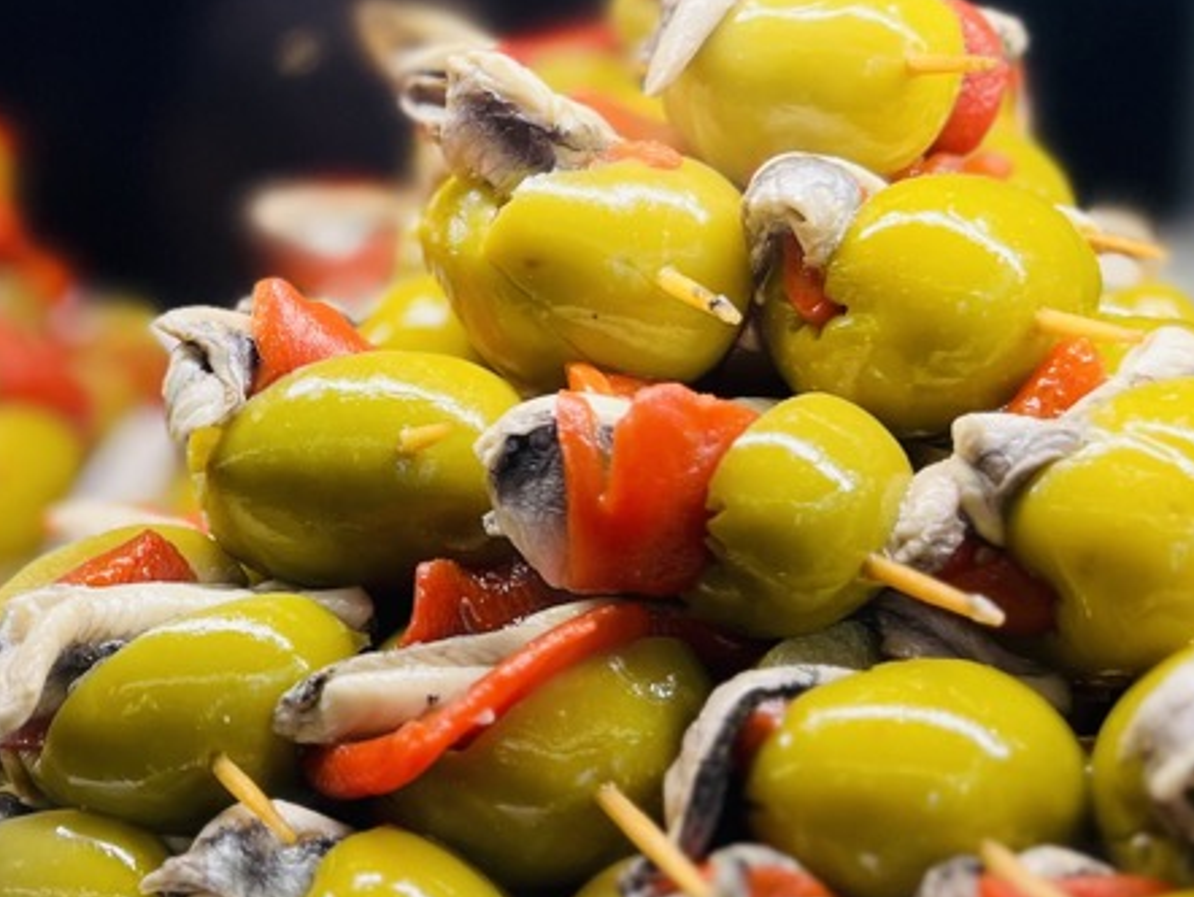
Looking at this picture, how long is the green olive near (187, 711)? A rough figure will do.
3 centimeters.
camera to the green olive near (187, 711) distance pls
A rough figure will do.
31 centimeters.
